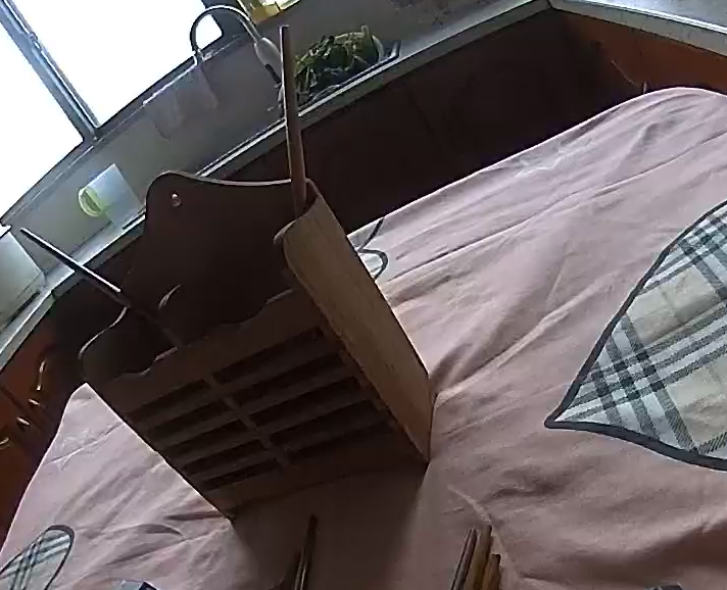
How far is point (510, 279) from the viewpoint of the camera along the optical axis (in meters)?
0.408

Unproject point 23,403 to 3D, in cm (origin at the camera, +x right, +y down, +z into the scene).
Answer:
(-81.5, 22.6, 133.4)

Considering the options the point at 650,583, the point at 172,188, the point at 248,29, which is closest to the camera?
the point at 650,583

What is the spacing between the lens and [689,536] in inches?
7.54

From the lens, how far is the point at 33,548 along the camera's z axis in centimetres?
47.6

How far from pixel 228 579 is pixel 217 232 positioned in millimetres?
189

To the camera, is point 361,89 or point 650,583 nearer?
point 650,583

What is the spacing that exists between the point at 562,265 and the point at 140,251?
25.7 cm

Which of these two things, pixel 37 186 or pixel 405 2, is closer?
pixel 405 2

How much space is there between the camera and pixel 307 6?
171.8 centimetres

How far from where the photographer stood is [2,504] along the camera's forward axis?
114.1cm

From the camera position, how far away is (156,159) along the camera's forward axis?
1.953 metres

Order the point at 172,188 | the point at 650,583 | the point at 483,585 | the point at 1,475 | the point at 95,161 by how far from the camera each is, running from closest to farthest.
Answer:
the point at 650,583
the point at 483,585
the point at 172,188
the point at 1,475
the point at 95,161

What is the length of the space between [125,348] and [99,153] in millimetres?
1881

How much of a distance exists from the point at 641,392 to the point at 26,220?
7.728 feet

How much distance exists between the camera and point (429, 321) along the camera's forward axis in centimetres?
42.5

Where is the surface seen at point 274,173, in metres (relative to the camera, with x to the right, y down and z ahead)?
(-0.201, -0.279, 1.401)

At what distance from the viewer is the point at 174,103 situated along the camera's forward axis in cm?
186.0

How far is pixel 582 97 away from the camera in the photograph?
1.256 metres

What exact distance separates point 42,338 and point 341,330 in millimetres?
1455

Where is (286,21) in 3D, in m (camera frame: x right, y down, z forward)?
(-0.231, -0.819, 1.739)

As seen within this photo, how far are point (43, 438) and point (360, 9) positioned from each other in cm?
142.0
